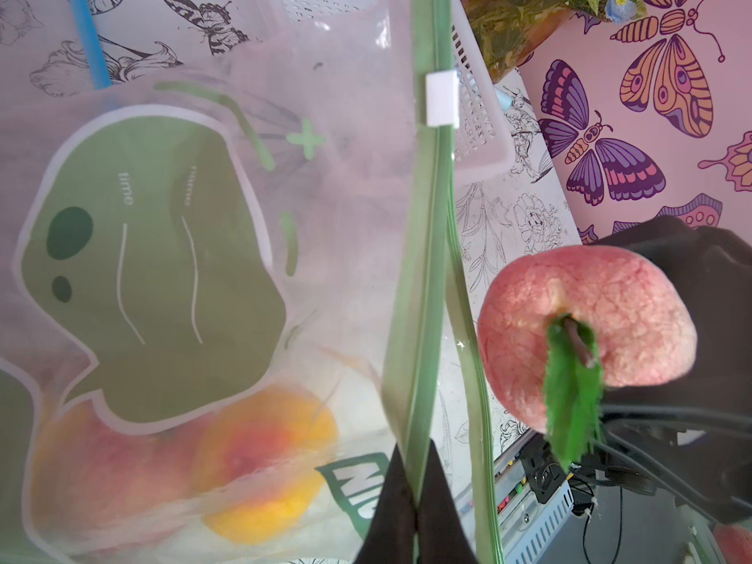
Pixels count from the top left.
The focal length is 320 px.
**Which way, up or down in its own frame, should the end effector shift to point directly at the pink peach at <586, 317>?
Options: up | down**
up

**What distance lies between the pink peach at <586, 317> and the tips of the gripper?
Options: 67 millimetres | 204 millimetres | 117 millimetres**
67 millimetres

